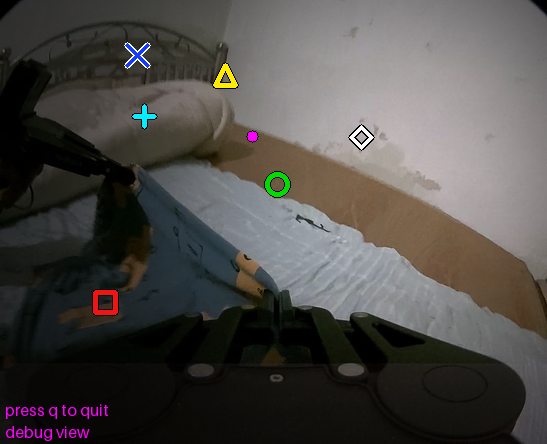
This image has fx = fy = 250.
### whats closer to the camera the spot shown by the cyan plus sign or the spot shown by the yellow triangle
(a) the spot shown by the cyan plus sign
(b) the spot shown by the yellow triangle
a

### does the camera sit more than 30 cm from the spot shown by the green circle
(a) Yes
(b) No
a

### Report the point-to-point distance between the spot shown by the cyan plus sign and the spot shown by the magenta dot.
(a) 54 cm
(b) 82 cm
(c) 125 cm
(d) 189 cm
b

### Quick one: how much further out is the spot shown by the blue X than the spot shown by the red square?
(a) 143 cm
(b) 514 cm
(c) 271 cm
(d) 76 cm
d

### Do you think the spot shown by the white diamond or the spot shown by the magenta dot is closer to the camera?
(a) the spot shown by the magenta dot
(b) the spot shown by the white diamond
b

